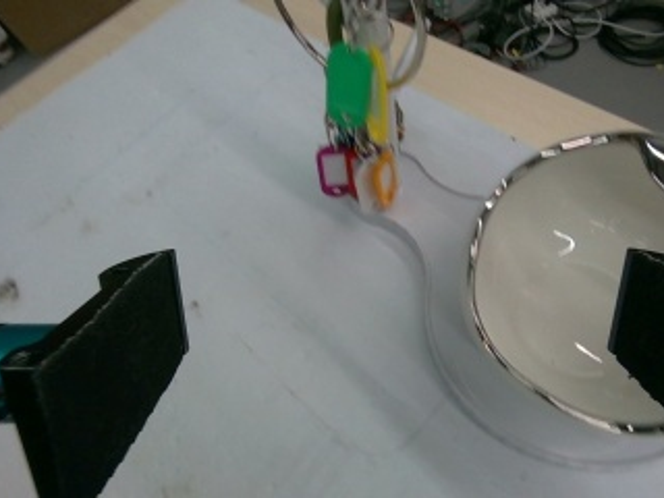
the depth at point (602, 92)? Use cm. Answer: approx. 113cm
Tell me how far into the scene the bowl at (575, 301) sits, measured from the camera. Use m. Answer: approx. 0.25m
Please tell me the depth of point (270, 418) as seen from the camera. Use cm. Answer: approx. 27cm
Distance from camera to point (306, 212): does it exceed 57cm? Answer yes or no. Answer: no
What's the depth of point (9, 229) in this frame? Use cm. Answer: approx. 38cm
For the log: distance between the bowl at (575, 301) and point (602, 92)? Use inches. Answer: approx. 44in
